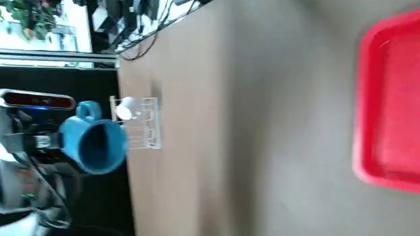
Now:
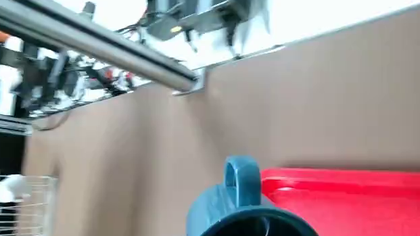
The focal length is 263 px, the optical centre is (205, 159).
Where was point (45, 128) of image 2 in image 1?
[134, 57]
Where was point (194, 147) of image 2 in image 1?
[297, 29]
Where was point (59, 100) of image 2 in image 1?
[143, 26]
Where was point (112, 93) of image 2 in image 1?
[200, 3]
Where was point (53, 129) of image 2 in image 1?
[142, 56]
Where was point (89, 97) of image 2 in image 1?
[175, 14]
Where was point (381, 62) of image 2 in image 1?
out of view
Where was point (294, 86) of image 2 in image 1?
out of view
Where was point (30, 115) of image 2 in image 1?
[117, 48]
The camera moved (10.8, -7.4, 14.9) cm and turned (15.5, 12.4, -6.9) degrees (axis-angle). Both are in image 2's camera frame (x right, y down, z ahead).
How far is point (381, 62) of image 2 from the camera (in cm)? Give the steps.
Same point in image 1: out of view, so can't triangulate
Depth by eye: about 28.9 cm
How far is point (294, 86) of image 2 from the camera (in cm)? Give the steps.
Same point in image 1: out of view, so can't triangulate
Depth by eye: about 35.7 cm
